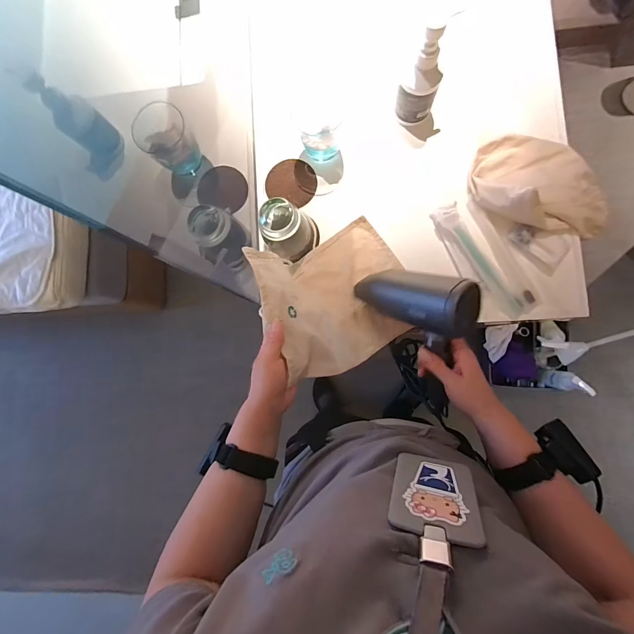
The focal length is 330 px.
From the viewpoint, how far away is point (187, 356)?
1442 mm

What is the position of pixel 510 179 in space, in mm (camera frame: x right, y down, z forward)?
(332, -235, 562)

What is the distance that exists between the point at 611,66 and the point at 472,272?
1596 mm

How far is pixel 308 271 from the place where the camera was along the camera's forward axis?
57.7 cm

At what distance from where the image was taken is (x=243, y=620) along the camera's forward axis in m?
0.192

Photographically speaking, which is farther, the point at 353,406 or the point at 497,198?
the point at 353,406

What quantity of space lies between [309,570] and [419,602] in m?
0.068

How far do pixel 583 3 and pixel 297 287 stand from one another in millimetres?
1980

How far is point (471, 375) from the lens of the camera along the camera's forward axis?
42.8 centimetres

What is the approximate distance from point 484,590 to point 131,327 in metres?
1.369

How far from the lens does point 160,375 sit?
143.8cm

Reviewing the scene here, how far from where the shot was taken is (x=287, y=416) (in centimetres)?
119.8

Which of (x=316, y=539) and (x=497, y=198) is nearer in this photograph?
(x=316, y=539)

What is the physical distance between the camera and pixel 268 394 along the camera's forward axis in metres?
0.418

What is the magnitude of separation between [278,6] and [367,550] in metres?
0.909

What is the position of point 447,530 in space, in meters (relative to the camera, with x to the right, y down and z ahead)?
(0.096, 0.157, 0.241)

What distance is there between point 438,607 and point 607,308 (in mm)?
1498

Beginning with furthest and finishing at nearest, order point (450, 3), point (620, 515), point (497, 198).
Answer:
point (620, 515)
point (450, 3)
point (497, 198)

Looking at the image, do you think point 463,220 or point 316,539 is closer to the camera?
point 316,539

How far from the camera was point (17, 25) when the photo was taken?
2.369ft

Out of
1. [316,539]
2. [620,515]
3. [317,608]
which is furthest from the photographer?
[620,515]

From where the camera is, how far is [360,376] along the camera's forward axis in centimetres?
125.0

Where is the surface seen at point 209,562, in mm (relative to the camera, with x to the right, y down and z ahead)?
(-109, 249, 331)
